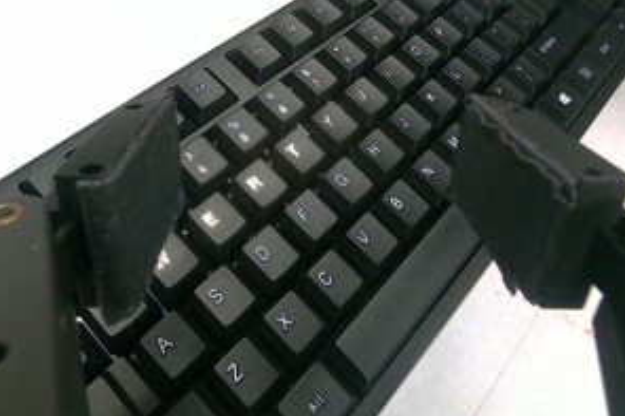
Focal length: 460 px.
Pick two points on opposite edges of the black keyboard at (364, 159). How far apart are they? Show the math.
True size ≈ 11.9 cm
Edge pixels: (214, 50), (479, 243)
Apparent size = √((479 − 214)² + (243 − 50)²) = 328 px
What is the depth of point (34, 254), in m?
0.07
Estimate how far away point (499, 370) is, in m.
0.16
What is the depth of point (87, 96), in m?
0.18
